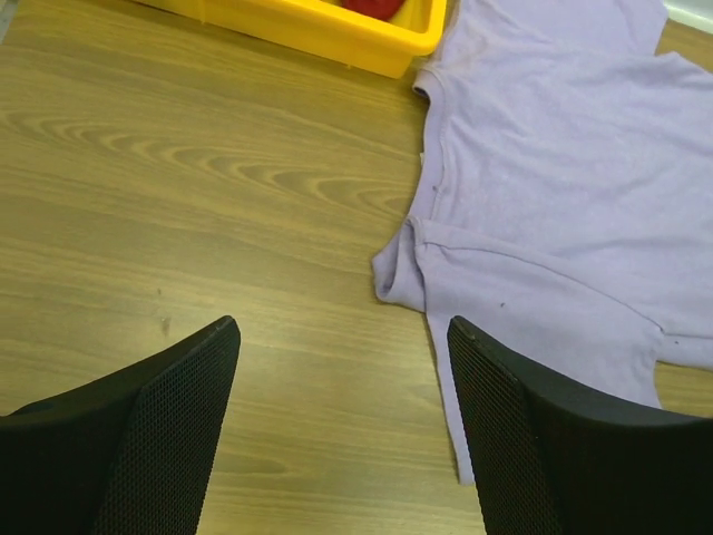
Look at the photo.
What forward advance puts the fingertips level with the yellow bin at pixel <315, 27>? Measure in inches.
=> 11.3 inches
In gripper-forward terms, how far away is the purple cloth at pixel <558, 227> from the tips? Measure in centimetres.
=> 19.7 centimetres
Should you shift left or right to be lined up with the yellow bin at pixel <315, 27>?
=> Left
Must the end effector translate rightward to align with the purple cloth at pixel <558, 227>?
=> Yep
